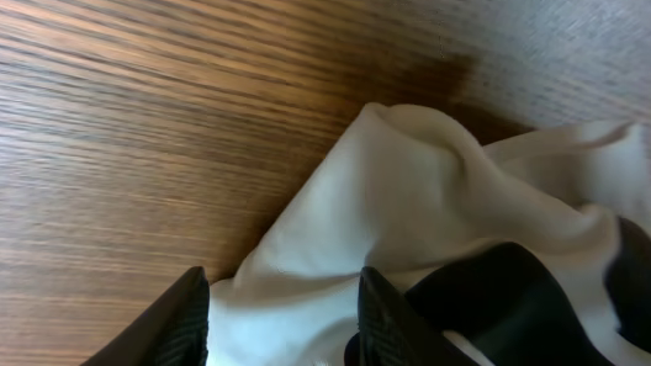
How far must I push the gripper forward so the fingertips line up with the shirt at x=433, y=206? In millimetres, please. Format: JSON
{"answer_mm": 17}
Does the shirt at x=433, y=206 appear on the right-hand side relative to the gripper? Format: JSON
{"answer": true}
